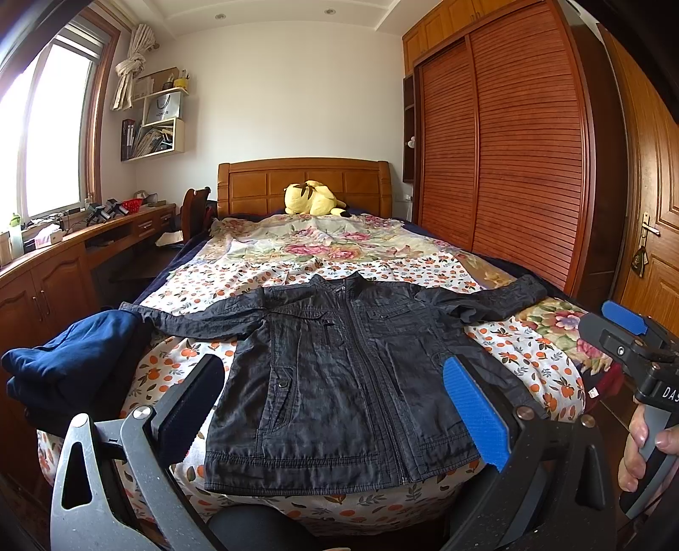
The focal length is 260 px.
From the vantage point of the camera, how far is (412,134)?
1.867 m

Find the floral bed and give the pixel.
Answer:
[323,250]

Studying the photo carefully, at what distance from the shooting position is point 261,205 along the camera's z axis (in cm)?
190.1

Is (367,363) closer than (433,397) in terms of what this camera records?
No

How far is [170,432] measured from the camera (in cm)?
6.3

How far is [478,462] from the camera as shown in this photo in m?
0.252

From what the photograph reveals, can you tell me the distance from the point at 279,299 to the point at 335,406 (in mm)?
388

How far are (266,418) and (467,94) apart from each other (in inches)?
65.28

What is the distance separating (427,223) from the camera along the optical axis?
68.74 inches

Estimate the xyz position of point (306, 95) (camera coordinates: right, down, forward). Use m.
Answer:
(-0.214, -1.568, 1.726)

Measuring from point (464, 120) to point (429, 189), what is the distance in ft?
1.978

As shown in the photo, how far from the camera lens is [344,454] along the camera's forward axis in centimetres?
26.8

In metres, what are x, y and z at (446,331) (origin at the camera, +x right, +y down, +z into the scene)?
(0.256, 0.103, 0.546)

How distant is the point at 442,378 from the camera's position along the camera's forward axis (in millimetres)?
396

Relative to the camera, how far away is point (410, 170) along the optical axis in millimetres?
2008

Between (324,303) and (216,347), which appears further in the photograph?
(324,303)

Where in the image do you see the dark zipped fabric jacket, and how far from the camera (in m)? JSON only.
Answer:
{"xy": [340, 382], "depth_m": 0.394}

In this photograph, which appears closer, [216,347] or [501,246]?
[216,347]

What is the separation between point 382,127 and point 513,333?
6.700 ft
